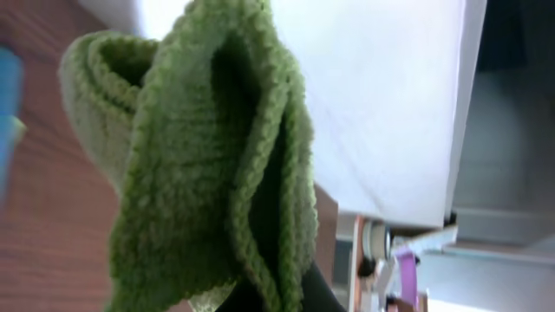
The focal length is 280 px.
**Question:** Kindly provide the distance between the spot at (207,187) and the bunched cloth near (208,156). Use centimeters. Answer in a sentence.
**Answer:** The estimated distance from the bunched cloth near (208,156) to the spot at (207,187) is 0.9 centimeters.

**Question:** Quick check: how far is the spot at (361,13) from the spot at (81,198) in centimeters? Answer in a sentence.
**Answer:** The spot at (361,13) and the spot at (81,198) are 36.1 centimeters apart.

**Question:** What is the depth value of the bunched cloth near (208,156) in centimeters? Answer in a sentence.
**Answer:** The estimated depth of the bunched cloth near (208,156) from the camera is 7.4 centimeters.

**Question:** Find the real distance, not the image one, between the spot at (242,193) and the spot at (341,141). Use centimeters. Answer in a sentence.
**Answer:** The real-world distance between the spot at (242,193) and the spot at (341,141) is approximately 56.5 centimeters.

